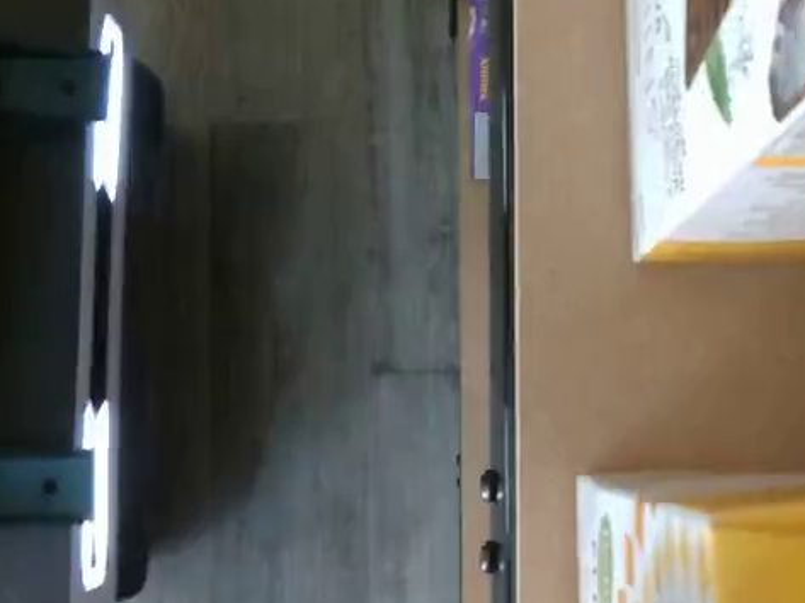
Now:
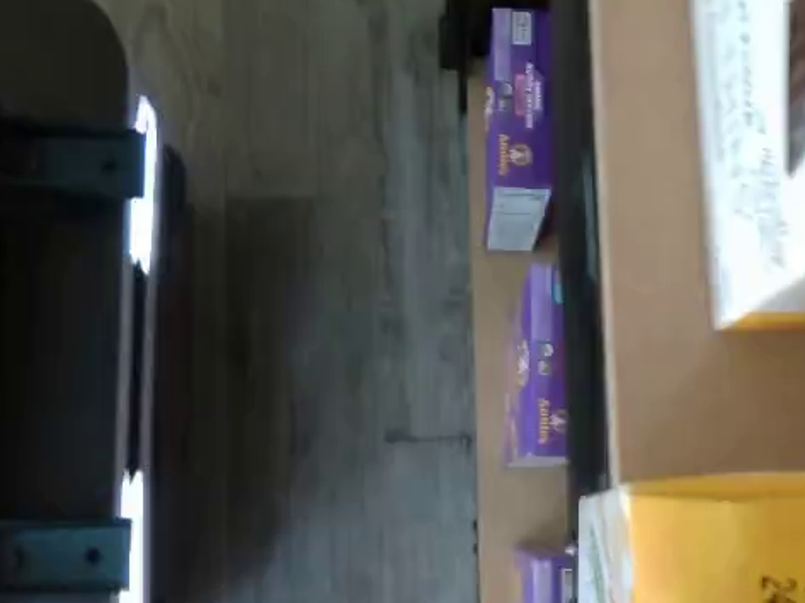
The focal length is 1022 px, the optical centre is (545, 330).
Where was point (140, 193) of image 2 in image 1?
[103, 116]
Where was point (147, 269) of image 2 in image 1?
[112, 195]
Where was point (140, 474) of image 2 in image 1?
[107, 404]
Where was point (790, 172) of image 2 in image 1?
[688, 84]
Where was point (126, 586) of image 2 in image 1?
[90, 517]
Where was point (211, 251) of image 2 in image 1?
[194, 177]
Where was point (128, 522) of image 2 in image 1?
[90, 452]
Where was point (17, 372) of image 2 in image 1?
out of view
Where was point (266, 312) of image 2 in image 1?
[250, 240]
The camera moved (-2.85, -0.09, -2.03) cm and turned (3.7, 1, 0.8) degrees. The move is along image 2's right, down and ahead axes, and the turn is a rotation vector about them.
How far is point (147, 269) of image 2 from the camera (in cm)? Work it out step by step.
Match in image 1: (112, 195)
Lens distortion: small
Without the rotation = (112, 195) rotated by (-3.7, -1, -0.8) degrees = (92, 267)
Parallax in x = 92 - 147 = -55 px
Pixels from centre = 92 - 545 = -453 px
Depth = (focal length · move right - pixels from centre · move ahead) / parallax = (1022 · (-2.85) - (-453) · (-2.03)) / (-55) = (-2912.7 - 919.59) / (-55) = -3832.29 / (-55) = 69.7 cm
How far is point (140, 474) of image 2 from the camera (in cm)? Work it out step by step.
Match in image 1: (107, 404)
Lens distortion: small
Without the rotation = (107, 404) rotated by (-3.7, -1, -0.8) degrees = (84, 478)
Parallax in x = 84 - 140 = -56 px
Pixels from centre = 84 - 545 = -461 px
Depth = (focal length · move right - pixels from centre · move ahead) / parallax = (1022 · (-2.85) - (-461) · (-2.03)) / (-56) = (-2912.7 - 935.83) / (-56) = -3848.53 / (-56) = 68.7 cm
